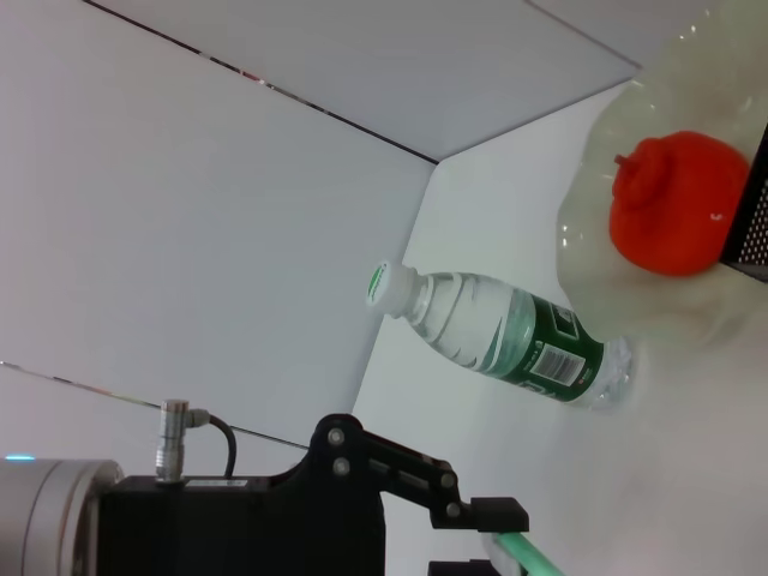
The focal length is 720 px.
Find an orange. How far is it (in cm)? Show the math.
Position in the image: (671, 215)
Opposite edges: (647, 271), (693, 132)
Size in the image = √((693 - 647)² + (271 - 132)²) = 146 px
Actual size ≈ 8.6 cm
Distance = focal length × actual size / size in the image = 720 × 8.6 / 146 = 42.4 cm
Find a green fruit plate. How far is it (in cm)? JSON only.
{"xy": [594, 282], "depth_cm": 47.4}
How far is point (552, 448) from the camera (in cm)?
52.4
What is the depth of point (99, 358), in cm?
82.5
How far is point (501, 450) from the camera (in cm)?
58.4
